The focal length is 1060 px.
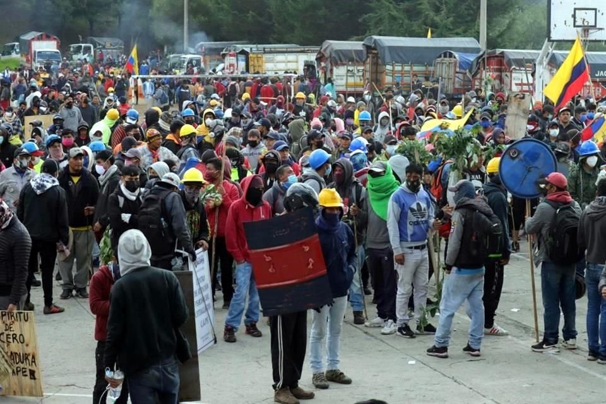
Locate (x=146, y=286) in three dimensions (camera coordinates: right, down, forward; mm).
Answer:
(-934, 502, 6336)

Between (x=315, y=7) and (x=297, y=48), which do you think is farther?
(x=315, y=7)

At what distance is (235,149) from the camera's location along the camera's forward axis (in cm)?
1350

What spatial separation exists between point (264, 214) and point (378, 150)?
5.94 metres

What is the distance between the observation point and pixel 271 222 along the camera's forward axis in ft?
27.2

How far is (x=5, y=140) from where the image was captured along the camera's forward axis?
16031mm

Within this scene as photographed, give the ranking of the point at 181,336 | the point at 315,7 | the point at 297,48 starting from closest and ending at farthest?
1. the point at 181,336
2. the point at 297,48
3. the point at 315,7

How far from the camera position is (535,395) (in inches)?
338

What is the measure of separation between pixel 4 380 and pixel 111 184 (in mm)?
3602

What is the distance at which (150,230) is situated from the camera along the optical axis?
9.75m

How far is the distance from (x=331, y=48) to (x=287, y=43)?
23903mm

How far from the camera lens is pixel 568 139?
16969mm

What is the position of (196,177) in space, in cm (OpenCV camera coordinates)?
(-104, -24, 1045)

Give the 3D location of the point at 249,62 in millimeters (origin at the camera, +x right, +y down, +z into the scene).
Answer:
(-2446, -6383, 48812)

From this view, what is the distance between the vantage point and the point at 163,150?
14.3 metres

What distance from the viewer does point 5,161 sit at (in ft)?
51.8

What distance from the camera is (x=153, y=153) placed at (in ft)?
47.2

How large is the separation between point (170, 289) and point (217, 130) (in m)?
9.57

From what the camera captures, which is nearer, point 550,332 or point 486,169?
point 550,332

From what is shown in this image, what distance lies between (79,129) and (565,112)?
26.7 ft

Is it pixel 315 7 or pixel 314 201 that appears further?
pixel 315 7

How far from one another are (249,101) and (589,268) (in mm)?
18217

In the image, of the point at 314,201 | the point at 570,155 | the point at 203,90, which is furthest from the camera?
the point at 203,90
